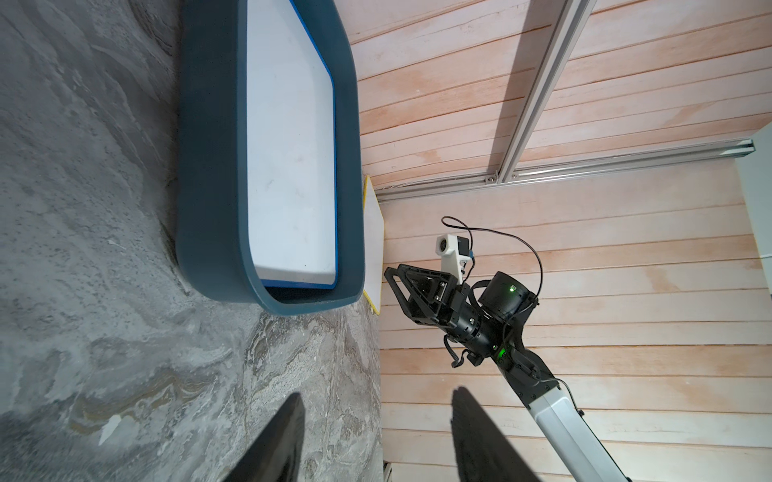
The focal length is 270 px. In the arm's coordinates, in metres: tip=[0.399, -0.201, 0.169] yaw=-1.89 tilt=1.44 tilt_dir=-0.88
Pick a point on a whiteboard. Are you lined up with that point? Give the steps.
Whiteboard: at (290, 126)
Spot straight below the gripper: (67, 404)
Error right in the image ≈ 0.063 m
Error up in the image ≈ 0.259 m
Image right, in the arm's axes = (cos(yaw), sin(yaw)) = (cos(-1.89), sin(-1.89)) = (-0.314, -0.949)
Image up, in the arm's axes = (-sin(yaw), cos(yaw)) = (0.949, -0.314)
Move = error right × image right + error up × image up = 0.063 × (-0.314, -0.949) + 0.259 × (0.949, -0.314) = (0.226, -0.141) m
Target = tip + move = (0.399, -0.201) + (0.226, -0.141) = (0.625, -0.342) m
Length of the move = √(0.226² + (-0.141)²) = 0.266 m
Lined up (within 0.02 m)? 0.266 ≥ 0.02, so no
